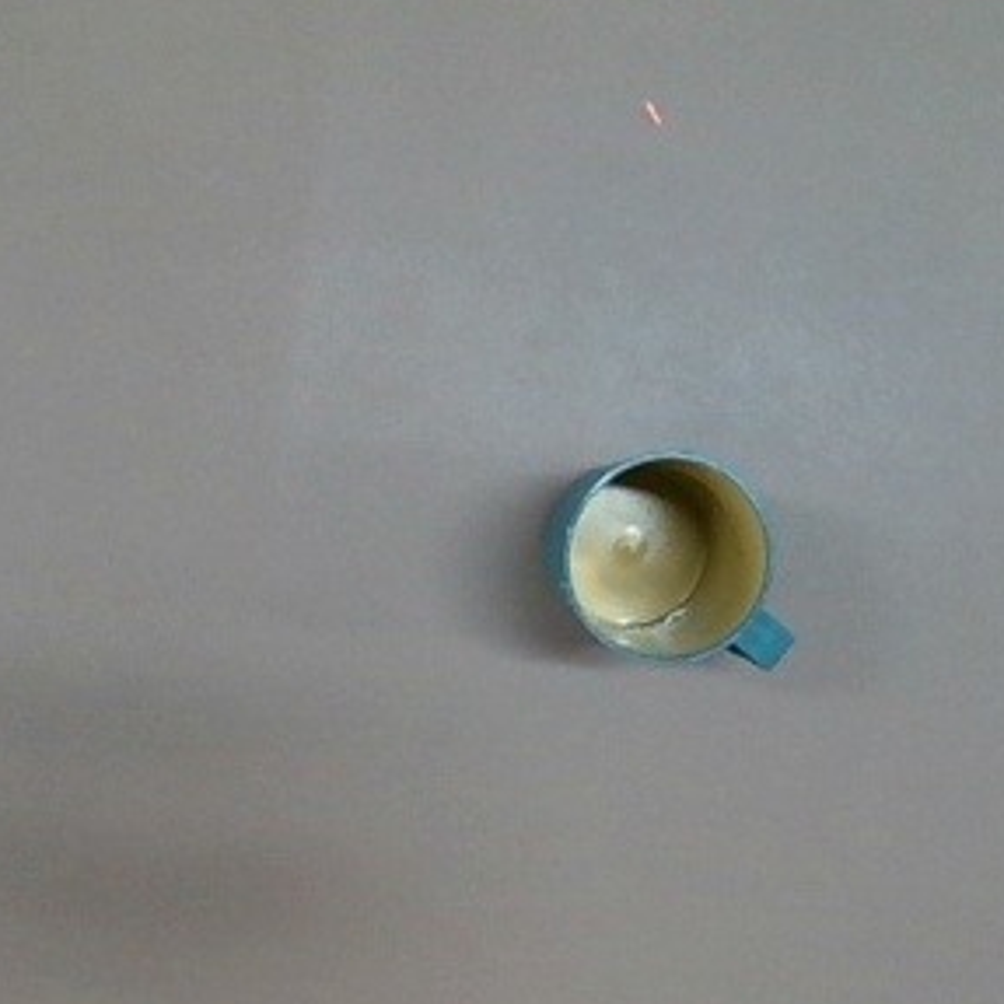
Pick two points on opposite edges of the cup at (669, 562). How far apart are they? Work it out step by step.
Real span ≈ 9.1 cm
Edges: (669, 453), (669, 662)
Apparent span = 662 - 453 = 209 px
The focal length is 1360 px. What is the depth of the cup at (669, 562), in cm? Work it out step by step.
Depth = focal length * real span / apparent span = 1360 * 9.1 / 209 = 59.2 cm
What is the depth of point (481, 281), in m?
0.60
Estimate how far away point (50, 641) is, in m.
0.62
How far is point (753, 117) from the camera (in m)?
0.59
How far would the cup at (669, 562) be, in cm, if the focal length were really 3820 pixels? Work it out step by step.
Depth = focal length * real span / apparent span = 3820 * 9.1 / 209 = 166.3 cm
